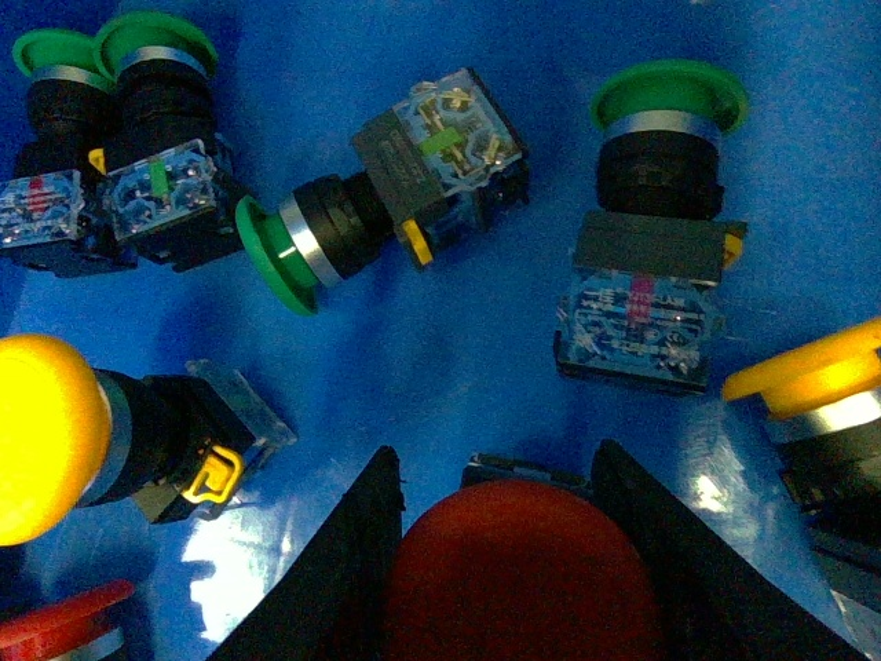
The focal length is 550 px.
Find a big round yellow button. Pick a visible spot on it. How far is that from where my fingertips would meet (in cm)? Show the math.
Where the fingertips would meet: at (488, 451), depth ≈ 10.2 cm
Big round yellow button: at (52, 405), depth ≈ 9.6 cm
Forward = object depth - fingertip depth = 9.6 - 10.2 = -0.6 cm
Right of the fingertips ≈ -7.7 cm
Down from the fingertips ≈ -0.9 cm
Total distance = sqrt(forward^2 + right^2 + down^2) = sqrt((-0.6)^2 + (-7.7)^2 + (-0.9)^2) = 7.8 cm
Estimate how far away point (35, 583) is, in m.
0.172
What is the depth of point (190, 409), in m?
0.134
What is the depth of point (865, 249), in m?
0.144
